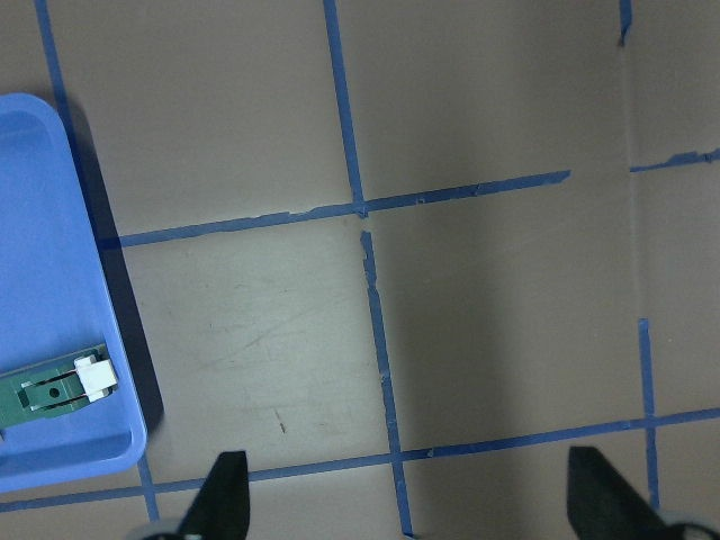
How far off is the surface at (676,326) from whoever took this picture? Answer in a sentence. Relative to the camera, the surface at (676,326) sits at a depth of 48cm.
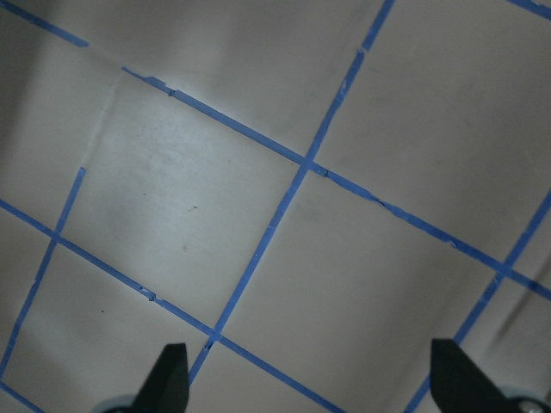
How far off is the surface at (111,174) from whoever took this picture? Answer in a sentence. Relative to the camera, the surface at (111,174) sits at a depth of 55cm.
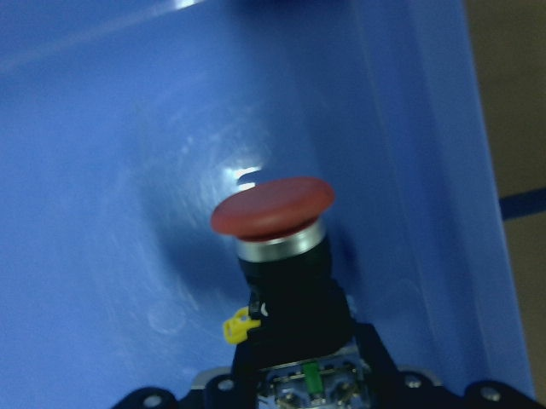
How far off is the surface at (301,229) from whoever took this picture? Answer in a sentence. Relative to the camera, the surface at (301,229) sits at a depth of 11cm.
